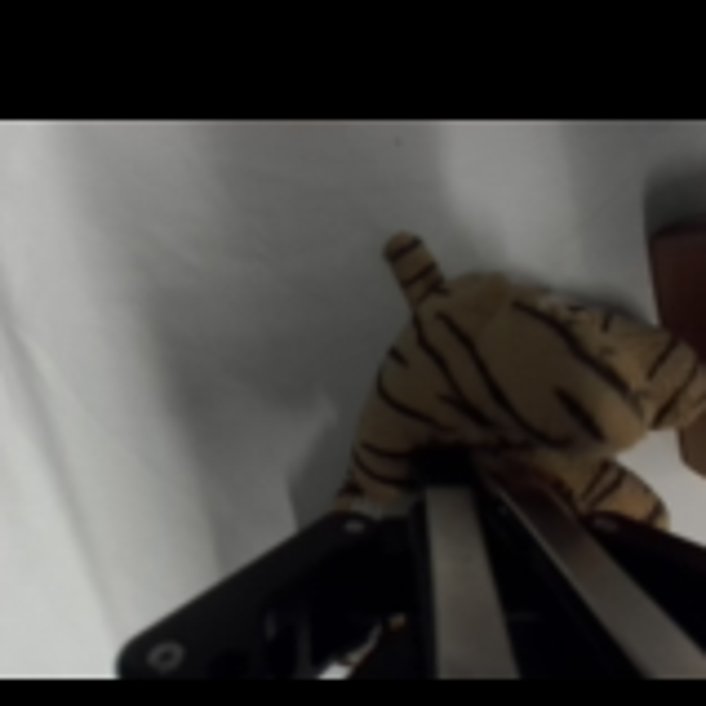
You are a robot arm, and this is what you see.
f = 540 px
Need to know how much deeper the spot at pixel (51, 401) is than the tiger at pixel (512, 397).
0.034 metres
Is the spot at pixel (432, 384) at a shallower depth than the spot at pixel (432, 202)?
Yes
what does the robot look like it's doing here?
Grasping a stuffed animal
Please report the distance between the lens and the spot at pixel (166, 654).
0.075 metres
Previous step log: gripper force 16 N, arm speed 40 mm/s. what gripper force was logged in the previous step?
The logged gripper force was 16 N.
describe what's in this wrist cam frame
A black and metal gripper is at a tan plush toy with dark stripes on a whitish cloth, with a reddish-brown object partly visible at the right edge.
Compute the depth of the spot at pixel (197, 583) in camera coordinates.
0.190 metres
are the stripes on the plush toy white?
No, the stripes on the plush toy are dark, close to black.
